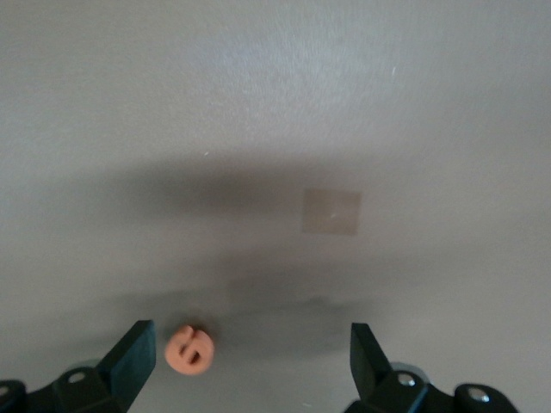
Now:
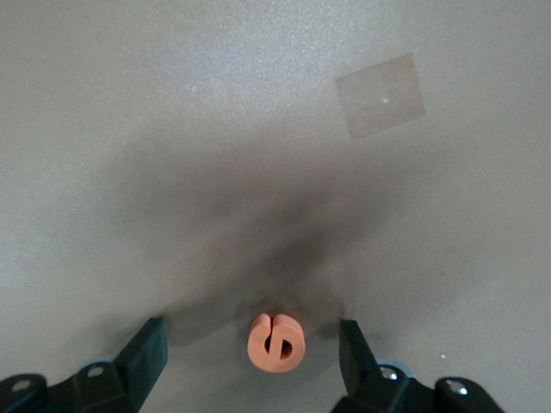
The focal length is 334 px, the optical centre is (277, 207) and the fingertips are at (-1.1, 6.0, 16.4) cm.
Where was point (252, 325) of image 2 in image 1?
[177, 331]
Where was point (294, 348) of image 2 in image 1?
[202, 360]
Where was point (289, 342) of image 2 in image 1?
[200, 354]
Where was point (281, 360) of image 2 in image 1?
[191, 366]
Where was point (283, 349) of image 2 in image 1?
[194, 358]
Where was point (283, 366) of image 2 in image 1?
[192, 371]
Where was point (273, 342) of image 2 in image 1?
[188, 350]
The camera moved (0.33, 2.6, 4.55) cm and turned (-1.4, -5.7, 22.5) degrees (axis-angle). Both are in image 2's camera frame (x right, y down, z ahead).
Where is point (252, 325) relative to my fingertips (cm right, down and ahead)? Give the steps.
Match in image 1: (177, 331)
Lens distortion: small
Corrected for the turn = (177, 331) rotated by (1.4, 5.7, -22.5) degrees = (264, 342)
Disparity in y = 342 − 325 = 17 px
Pixels from centre = 342 − 207 = 135 px
Depth = (focal length × move down − pixels from centre × move ahead) ÷ disparity = (334 × 2.6 − 135 × 4.55) ÷ 17 = (868.4 − 614.25) ÷ 17 = 254.15 ÷ 17 = 15.0 cm
Right of the camera = (x − centre x) × depth ÷ focal length = (252 − 277) × 15.0 ÷ 334 = -1.1 cm
Down from the camera = (y − centre y) × depth ÷ focal length = (325 − 207) × 15.0 ÷ 334 = 5.3 cm
From the fingertips = (right, down, depth) − fingertips = (-1.1, 5.3, 15.0) − (-1.1, 6.0, 16.4) = (0.0, -0.7, -1.4) cm
Between the fingers? yes
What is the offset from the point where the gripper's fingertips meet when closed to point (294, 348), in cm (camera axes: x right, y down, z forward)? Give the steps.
Match in image 1: (202, 360)
Lens distortion: small
Corrected for the turn = (202, 360) rotated by (1.4, 5.7, -22.5) degrees = (297, 360)
Disparity in y = 360 − 348 = 12 px
Pixels from centre = 360 − 207 = 153 px
Depth = (focal length × move down − pixels from centre × move ahead) ÷ disparity = (334 × 2.6 − 153 × 4.55) ÷ 12 = (868.4 − 696.15) ÷ 12 = 172.25 ÷ 12 = 14.4 cm
Right of the camera = (x − centre x) × depth ÷ focal length = (294 − 277) × 14.4 ÷ 334 = 0.7 cm
Down from the camera = (y − centre y) × depth ÷ focal length = (348 − 207) × 14.4 ÷ 334 = 6.1 cm
From the fingertips = (right, down, depth) − fingertips = (0.7, 6.1, 14.4) − (-1.1, 6.0, 16.4) = (1.8, 0.1, -2.0) cm
Between the fingers? yes
